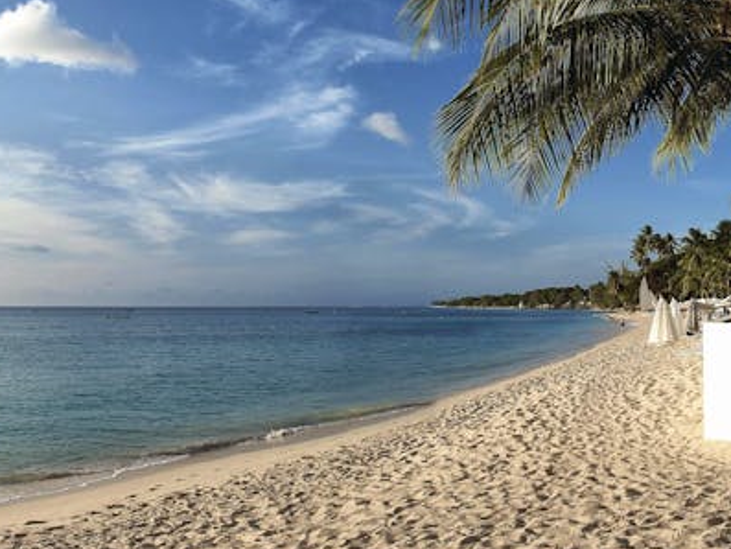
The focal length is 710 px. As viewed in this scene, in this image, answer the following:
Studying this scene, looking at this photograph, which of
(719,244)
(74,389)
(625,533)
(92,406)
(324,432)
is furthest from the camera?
(719,244)

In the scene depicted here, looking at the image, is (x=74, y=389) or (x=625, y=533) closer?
(x=625, y=533)

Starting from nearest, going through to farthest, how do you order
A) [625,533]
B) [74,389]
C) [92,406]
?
[625,533] → [92,406] → [74,389]

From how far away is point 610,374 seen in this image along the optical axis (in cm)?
1520

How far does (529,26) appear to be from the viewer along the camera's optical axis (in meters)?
6.83

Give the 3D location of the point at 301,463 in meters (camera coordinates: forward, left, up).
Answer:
(9.43, 0.82, -2.46)

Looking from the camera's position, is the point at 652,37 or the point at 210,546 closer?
the point at 210,546

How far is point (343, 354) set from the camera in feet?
115

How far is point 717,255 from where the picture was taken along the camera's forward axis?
1857 inches

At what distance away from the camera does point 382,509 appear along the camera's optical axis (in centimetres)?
604

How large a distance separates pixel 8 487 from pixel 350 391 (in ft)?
34.6

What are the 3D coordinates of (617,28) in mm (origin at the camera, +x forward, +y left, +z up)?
(7099, -2584, 2512)

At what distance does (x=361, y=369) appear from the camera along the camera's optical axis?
26545 mm

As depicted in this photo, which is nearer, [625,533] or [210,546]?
[625,533]

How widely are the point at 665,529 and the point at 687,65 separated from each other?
568 centimetres

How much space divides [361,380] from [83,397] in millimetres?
7926

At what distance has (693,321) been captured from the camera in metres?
23.9

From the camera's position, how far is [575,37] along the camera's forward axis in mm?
6999

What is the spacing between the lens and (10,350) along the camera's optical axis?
41548mm

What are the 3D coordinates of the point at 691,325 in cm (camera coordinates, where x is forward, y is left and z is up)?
(2377, -1126, -175)

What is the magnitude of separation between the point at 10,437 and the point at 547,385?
10607 millimetres

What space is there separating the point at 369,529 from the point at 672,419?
16.9 ft

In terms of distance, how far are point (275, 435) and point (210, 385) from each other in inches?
382
